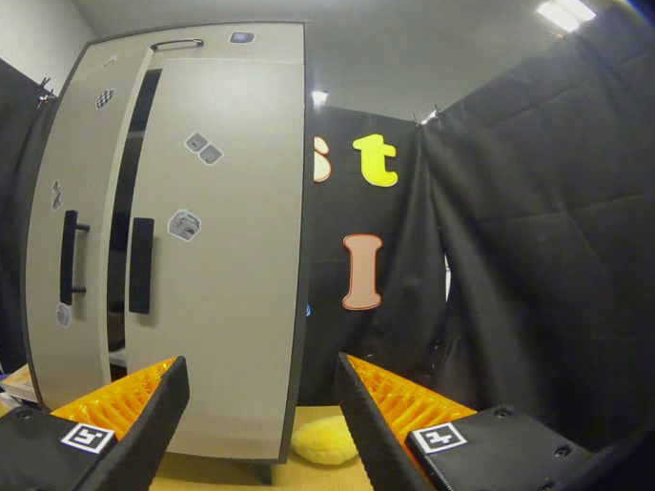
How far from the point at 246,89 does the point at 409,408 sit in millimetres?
494

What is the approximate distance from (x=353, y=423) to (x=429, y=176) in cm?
127.7

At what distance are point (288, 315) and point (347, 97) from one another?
1302mm

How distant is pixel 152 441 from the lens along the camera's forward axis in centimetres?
7.4

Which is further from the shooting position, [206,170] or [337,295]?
[337,295]

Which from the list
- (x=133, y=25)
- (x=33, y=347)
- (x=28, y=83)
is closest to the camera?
(x=33, y=347)

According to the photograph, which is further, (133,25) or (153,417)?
(133,25)

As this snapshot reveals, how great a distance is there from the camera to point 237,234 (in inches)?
15.80

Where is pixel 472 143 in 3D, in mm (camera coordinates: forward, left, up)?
(975, -552, 404)

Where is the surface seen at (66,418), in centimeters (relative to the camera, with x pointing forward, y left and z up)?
(5.7, 8.2, -7.0)

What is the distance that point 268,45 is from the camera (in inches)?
18.01

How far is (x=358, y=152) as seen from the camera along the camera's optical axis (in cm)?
120.9

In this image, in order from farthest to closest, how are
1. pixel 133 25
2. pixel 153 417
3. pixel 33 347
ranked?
pixel 133 25 → pixel 33 347 → pixel 153 417

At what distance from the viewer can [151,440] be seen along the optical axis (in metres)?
0.073

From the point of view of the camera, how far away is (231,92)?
15.89 inches

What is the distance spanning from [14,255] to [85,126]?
100.1 cm

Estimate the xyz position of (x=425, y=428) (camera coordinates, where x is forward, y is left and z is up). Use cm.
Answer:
(7.7, -3.5, -6.5)

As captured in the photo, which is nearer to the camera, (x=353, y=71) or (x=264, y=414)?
(x=264, y=414)

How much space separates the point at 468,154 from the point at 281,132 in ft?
2.793

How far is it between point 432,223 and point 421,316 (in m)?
0.415

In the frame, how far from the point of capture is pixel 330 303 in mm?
1106

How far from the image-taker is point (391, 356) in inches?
44.58

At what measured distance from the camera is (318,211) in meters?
1.121
